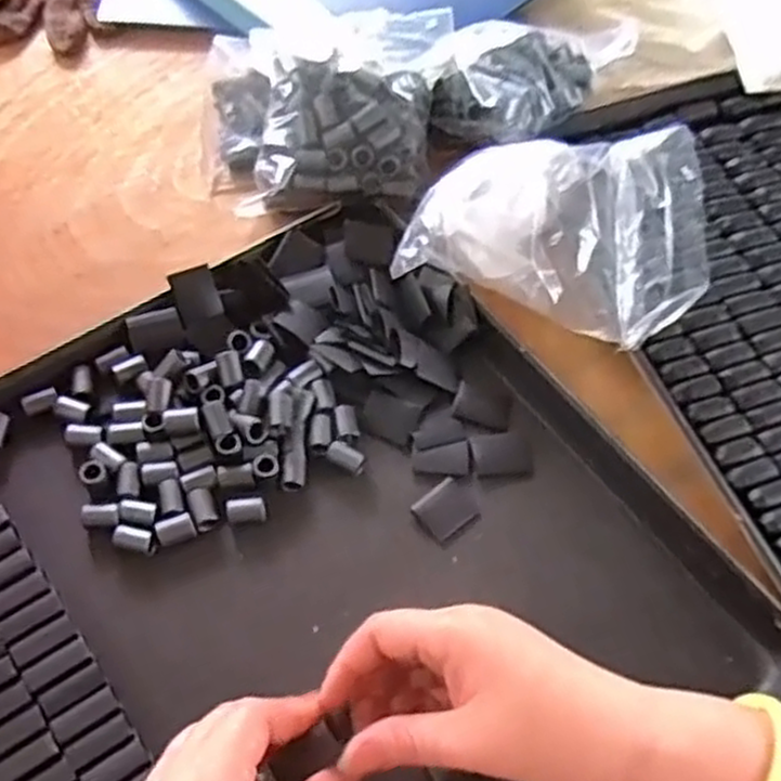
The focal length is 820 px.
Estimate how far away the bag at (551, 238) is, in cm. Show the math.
Opposite edges: (391, 263), (709, 263)
True size ≈ 19.0 cm
Size in pixels = 709 − 391 = 318 px
Distance = focal length × true size / size in pixels = 820 × 19.0 / 318 = 49.0 cm
